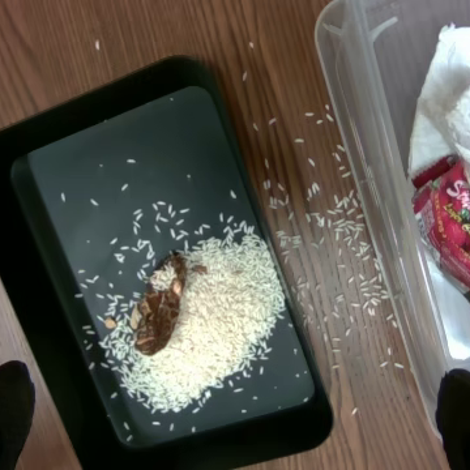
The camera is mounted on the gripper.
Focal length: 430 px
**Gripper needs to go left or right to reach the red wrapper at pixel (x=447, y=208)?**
right

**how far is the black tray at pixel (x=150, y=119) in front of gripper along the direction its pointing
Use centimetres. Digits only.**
23.7

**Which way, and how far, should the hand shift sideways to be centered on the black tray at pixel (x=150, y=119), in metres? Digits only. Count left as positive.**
0.062

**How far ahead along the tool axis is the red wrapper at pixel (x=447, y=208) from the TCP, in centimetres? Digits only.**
17.9

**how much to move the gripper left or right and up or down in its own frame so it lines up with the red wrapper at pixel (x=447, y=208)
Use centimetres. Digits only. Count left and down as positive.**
[-13.3, 3.0]

